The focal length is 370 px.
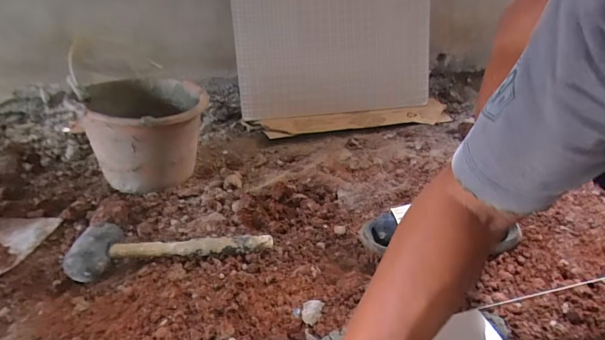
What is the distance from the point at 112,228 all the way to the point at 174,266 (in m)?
0.122

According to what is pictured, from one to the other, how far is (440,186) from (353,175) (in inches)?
20.97

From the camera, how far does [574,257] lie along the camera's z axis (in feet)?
2.059

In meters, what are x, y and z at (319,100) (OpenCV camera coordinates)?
(0.050, -0.207, 1.106)

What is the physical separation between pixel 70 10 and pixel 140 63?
22.2 cm

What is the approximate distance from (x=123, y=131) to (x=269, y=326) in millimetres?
440

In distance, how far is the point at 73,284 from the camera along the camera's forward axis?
1.832ft

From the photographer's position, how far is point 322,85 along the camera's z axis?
1.086m

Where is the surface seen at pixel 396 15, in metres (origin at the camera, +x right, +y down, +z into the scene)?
(0.294, -0.483, 1.155)

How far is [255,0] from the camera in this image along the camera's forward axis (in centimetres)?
103.3

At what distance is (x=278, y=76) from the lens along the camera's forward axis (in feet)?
3.467

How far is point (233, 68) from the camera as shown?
1.255m

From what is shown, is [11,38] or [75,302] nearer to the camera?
[75,302]

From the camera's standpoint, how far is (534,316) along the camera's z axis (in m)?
0.515

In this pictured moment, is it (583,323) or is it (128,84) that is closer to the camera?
(583,323)

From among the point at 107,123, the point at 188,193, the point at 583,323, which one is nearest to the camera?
the point at 583,323

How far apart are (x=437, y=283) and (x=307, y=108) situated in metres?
0.876

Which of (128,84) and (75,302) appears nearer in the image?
(75,302)

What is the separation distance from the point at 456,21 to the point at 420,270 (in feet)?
4.012

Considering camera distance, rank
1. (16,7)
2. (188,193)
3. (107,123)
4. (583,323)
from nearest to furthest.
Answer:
(583,323) → (107,123) → (188,193) → (16,7)

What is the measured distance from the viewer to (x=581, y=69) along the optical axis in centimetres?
21.5

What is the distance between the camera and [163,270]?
57.2cm

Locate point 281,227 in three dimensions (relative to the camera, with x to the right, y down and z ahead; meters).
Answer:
(-0.040, 0.107, 0.683)
